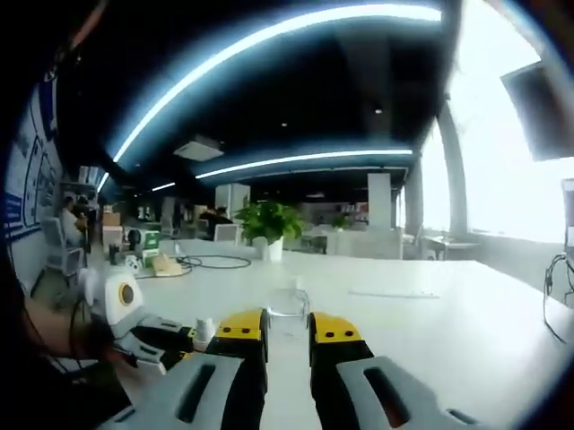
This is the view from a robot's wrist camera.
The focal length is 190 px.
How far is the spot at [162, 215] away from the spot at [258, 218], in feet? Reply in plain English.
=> 16.8 ft or so.
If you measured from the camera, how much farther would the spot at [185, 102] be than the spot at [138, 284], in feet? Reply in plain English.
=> It's 5.6 ft farther away.
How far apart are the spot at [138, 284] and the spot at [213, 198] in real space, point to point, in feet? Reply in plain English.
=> 16.8 ft
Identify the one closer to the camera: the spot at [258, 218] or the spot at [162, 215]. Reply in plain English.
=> The spot at [258, 218], it seems.
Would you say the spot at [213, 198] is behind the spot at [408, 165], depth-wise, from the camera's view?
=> yes
